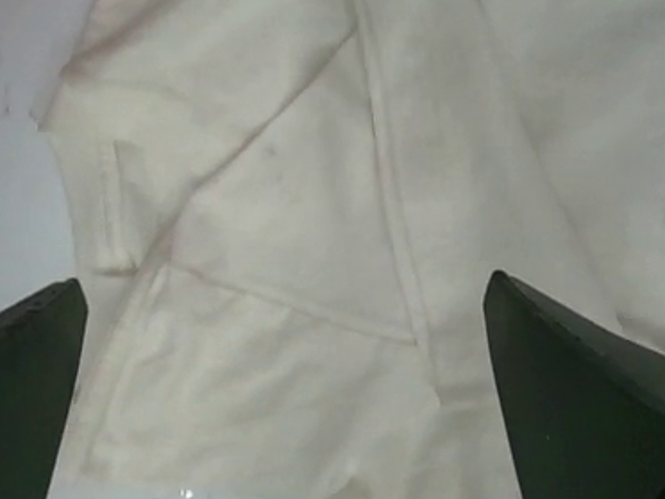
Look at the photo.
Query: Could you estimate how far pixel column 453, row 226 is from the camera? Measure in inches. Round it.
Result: 11
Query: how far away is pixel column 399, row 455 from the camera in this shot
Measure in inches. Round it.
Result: 13
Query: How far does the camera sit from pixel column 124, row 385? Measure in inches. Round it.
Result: 13
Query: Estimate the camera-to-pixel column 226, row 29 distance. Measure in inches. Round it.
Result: 10
